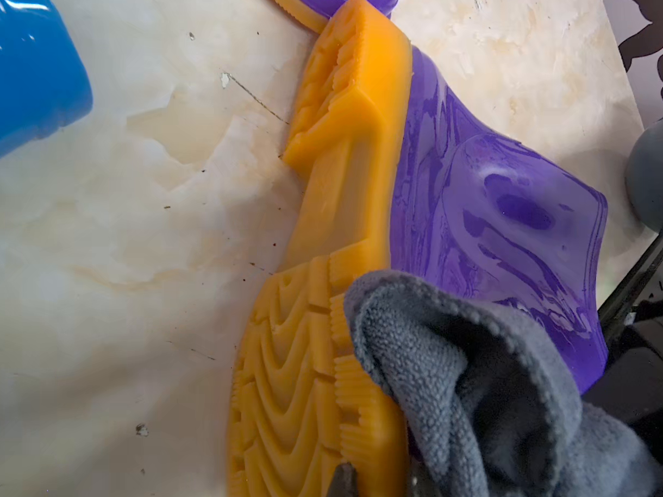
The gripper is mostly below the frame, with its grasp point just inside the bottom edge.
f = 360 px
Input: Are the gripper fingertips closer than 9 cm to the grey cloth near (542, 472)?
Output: yep
